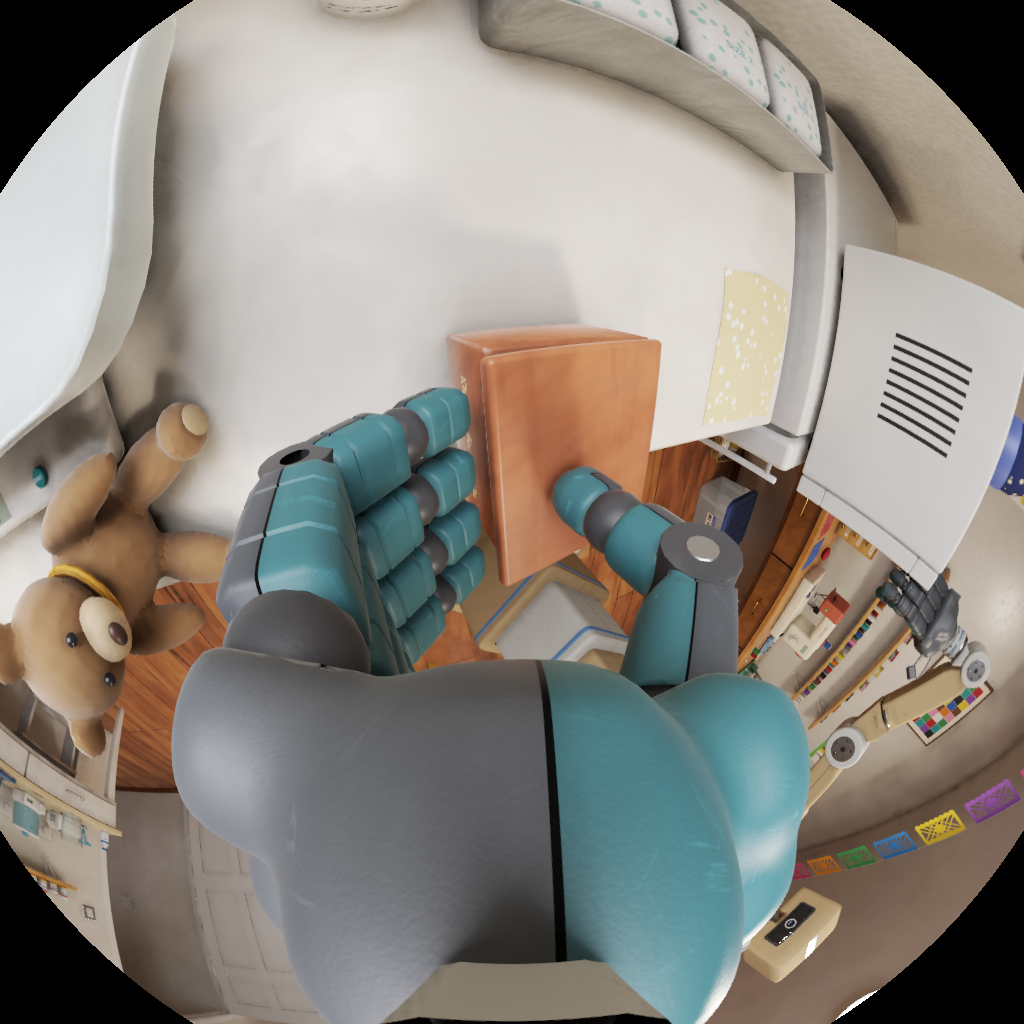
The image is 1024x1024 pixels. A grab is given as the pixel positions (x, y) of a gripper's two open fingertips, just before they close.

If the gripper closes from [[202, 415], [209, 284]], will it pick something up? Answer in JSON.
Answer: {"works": false, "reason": "finger_hits_object"}

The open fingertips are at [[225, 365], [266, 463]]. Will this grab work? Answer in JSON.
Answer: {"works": false, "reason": "misses"}

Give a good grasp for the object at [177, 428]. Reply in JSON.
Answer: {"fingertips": [[173, 374], [215, 468]]}

